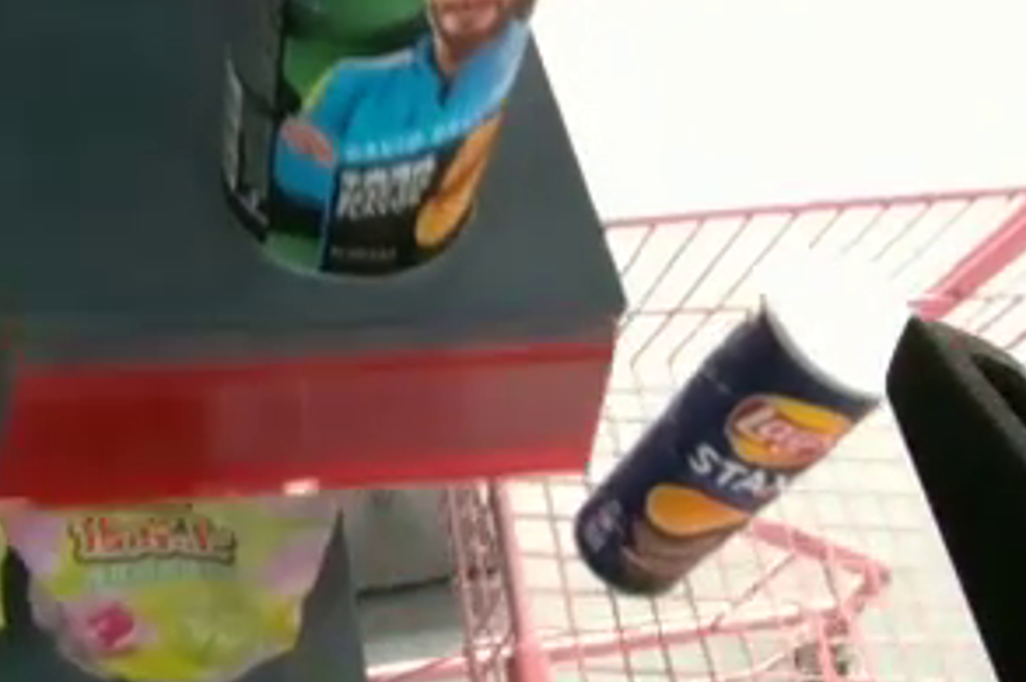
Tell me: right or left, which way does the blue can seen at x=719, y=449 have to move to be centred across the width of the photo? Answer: Left
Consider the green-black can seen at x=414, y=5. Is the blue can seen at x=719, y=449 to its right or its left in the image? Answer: Right
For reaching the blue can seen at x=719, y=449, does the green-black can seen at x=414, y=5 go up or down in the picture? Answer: Down
